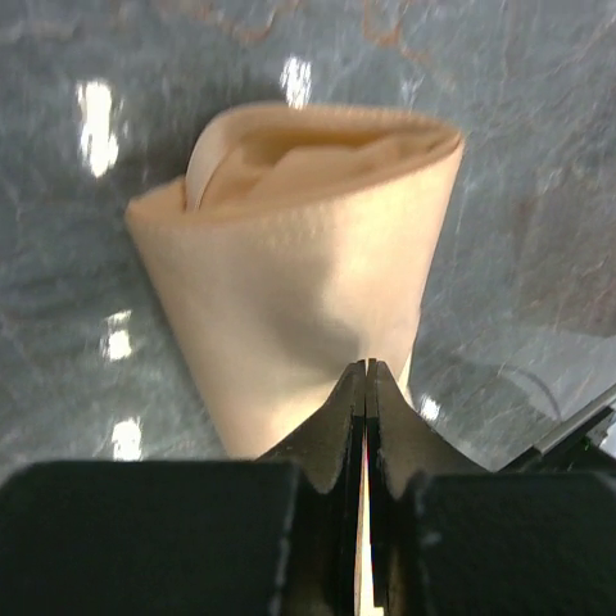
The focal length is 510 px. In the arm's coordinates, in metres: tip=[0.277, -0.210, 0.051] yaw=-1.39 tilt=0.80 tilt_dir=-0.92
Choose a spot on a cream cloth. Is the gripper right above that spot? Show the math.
Cream cloth: pixel (285, 253)
Where the gripper would land: (280, 313)
Offset right in the image ~ -0.019 m
Offset up in the image ~ 0.043 m
Image right, in the arm's axes = (cos(yaw), sin(yaw)) = (cos(-1.39), sin(-1.39)) = (0.180, -0.984)
Image up, in the arm's axes = (-sin(yaw), cos(yaw)) = (0.984, 0.180)
Move = offset right * image right + offset up * image up = -0.019 * (0.180, -0.984) + 0.043 * (0.984, 0.180) = (0.039, 0.026) m
Goal = tip + move = (0.277, -0.210) + (0.039, 0.026) = (0.316, -0.184) m
Distance to move = sqrt(0.039**2 + 0.026**2) = 0.047 m
Lined up (within 0.02 m)? 0.047 >= 0.02, so no
